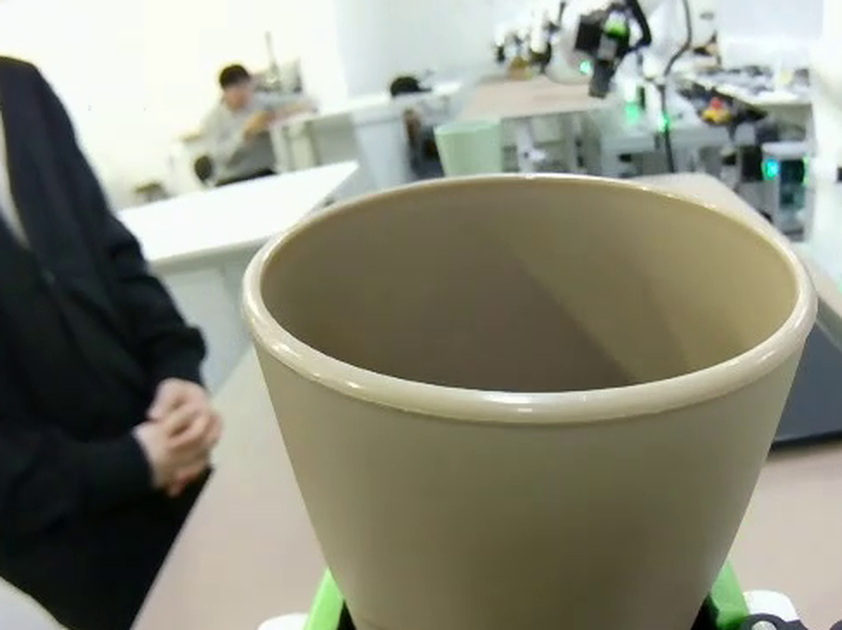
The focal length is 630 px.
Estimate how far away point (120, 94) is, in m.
3.643
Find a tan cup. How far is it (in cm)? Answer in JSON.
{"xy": [529, 374], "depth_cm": 13.1}
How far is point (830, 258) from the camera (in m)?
0.890
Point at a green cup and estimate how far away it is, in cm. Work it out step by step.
Position in the image: (470, 146)
Endpoints: (438, 150), (502, 144)
Apparent size = √((502 - 438)² + (150 - 144)²) = 64 px
Actual size ≈ 8.4 cm
Depth = focal length · actual size / apparent size = 630 · 8.4 / 64 = 82.7 cm
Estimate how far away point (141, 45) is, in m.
3.476
